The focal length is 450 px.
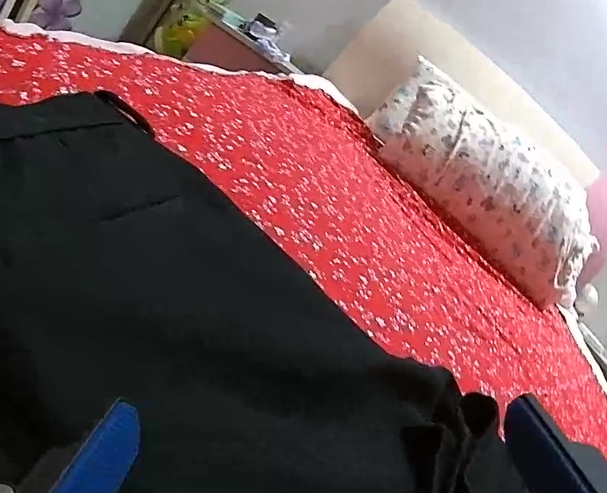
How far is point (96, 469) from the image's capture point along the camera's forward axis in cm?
8.4

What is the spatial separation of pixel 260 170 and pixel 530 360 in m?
0.570

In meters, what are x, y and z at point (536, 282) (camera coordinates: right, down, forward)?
(0.674, 0.095, 1.164)

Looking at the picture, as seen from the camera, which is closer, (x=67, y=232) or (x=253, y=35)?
(x=67, y=232)

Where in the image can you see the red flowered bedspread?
(398, 253)

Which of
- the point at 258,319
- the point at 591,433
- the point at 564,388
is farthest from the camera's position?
the point at 564,388

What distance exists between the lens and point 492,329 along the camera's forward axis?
0.703m

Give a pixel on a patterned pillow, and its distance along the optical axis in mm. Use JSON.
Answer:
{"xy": [485, 188], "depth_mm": 1145}

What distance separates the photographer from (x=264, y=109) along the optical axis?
31.42 inches

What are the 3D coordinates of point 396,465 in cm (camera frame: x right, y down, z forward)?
(4.5, 10.6, 19.5)

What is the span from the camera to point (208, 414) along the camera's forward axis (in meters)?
0.154

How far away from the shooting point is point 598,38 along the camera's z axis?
1.581 metres

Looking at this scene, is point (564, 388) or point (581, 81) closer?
point (564, 388)

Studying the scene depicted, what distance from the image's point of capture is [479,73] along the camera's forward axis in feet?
5.521

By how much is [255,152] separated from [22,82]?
32.5 cm

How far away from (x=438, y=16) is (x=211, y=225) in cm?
190.9

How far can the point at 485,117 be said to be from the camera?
1.265 meters

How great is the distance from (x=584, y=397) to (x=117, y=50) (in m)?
1.076

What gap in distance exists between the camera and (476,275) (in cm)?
95.2
